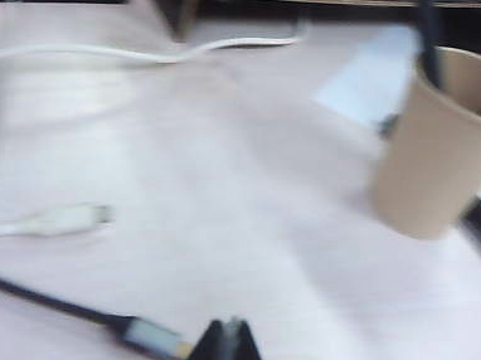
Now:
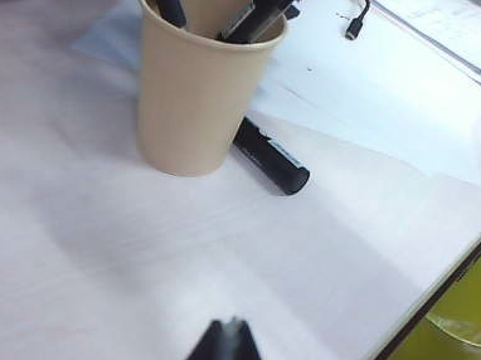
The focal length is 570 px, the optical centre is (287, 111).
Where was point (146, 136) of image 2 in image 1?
[385, 193]
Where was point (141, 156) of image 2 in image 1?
[374, 211]
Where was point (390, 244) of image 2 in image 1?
out of view
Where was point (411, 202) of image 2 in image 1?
out of view
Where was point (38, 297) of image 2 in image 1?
[295, 325]
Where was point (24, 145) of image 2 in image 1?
[279, 182]
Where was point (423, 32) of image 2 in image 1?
out of view
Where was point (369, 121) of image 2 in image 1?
out of view
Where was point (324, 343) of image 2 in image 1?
out of view
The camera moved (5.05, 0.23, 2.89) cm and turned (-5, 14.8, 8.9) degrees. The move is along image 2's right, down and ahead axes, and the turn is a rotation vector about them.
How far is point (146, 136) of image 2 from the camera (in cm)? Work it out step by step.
In image 1: (385, 193)
Lens distortion: small
With the camera's turn undone = (385, 193) rotated by (5, -14.8, -8.9) degrees = (244, 137)
Parallax in x = 244 − 146 = 98 px
Pixels from centre = 244 − 287 = -43 px
Depth = (focal length × move right − pixels from centre × move ahead) ÷ parallax = (570 × 5.05 − (-43) × 2.89) ÷ 98 = (2878.5 − (-124.27)) ÷ 98 = 3002.77 ÷ 98 = 30.6 cm
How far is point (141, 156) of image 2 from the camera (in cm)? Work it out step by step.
In image 1: (374, 211)
Lens distortion: small
With the camera's turn undone = (374, 211) rotated by (5, -14.8, -8.9) degrees = (237, 157)
Parallax in x = 237 − 141 = 96 px
Pixels from centre = 237 − 287 = -50 px
Depth = (focal length × move right − pixels from centre × move ahead) ÷ parallax = (570 × 5.05 − (-50) × 2.89) ÷ 96 = (2878.5 − (-144.5)) ÷ 96 = 3023 ÷ 96 = 31.5 cm
